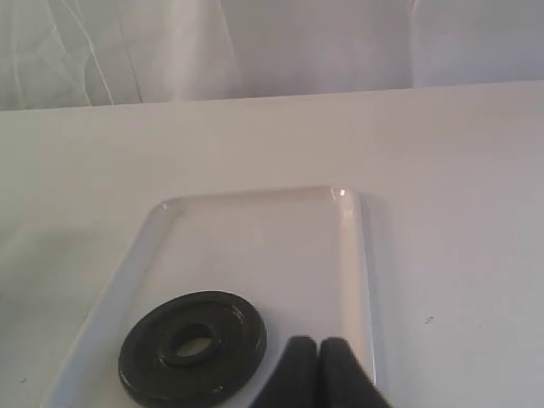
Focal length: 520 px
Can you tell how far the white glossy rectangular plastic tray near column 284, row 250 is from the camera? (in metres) 0.41
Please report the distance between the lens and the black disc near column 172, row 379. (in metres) 0.31
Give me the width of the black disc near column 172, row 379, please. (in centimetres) 9
